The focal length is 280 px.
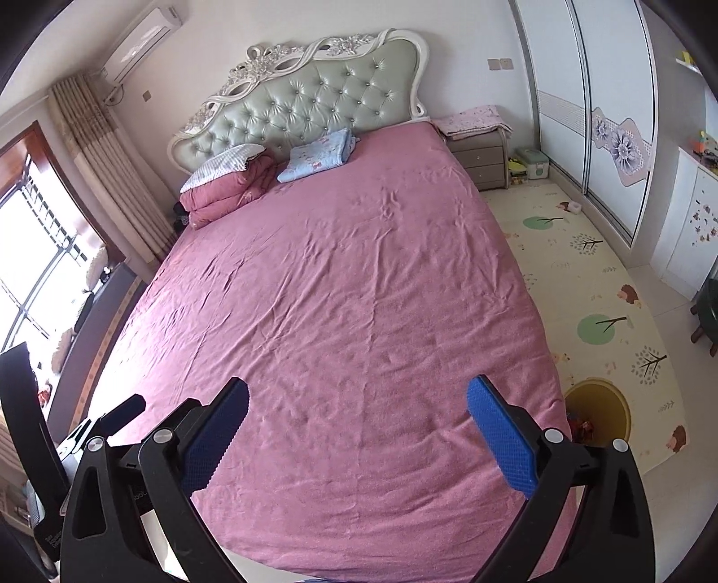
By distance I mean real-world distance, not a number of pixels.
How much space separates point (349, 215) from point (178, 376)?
84.7cm

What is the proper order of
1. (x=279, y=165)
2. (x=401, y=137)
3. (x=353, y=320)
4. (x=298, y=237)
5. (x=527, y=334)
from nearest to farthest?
(x=527, y=334), (x=353, y=320), (x=298, y=237), (x=401, y=137), (x=279, y=165)

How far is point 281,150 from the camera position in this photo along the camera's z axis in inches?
69.15

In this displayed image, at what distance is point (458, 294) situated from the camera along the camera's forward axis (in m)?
0.61

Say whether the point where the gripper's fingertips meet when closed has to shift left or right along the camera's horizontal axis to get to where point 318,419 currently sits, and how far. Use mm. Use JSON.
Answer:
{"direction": "left", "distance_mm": 81}

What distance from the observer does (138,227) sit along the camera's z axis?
169.9 centimetres

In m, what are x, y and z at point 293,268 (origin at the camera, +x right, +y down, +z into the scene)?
(-0.214, -0.111, 0.902)

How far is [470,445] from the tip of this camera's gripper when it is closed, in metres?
0.39

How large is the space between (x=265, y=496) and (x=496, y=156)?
2025mm

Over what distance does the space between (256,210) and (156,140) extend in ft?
5.01

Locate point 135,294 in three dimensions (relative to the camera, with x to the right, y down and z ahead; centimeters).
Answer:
(-180.4, -5.5, 170.6)

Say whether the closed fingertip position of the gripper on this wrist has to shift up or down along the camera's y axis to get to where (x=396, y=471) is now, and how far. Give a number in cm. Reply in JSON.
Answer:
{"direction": "down", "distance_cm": 25.6}

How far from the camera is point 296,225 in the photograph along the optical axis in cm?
110.9

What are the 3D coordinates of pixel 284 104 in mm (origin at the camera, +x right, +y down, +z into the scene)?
(-501, -1362, 1502)

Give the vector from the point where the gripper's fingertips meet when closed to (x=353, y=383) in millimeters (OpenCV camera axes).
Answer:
(-9, 134, 427)

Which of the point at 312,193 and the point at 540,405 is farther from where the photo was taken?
the point at 312,193

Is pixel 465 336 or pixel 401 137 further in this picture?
pixel 401 137

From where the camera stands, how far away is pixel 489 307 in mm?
559

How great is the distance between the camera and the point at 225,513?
0.42 metres

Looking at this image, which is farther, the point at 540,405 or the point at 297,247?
the point at 297,247

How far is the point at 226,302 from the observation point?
3.031 feet

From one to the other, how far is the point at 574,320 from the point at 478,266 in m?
0.72

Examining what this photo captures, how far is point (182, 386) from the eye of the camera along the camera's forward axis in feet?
2.38

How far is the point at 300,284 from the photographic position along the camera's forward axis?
833 mm

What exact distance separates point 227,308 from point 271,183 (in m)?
1.12

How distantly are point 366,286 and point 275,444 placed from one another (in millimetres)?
452

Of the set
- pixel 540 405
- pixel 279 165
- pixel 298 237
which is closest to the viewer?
pixel 540 405
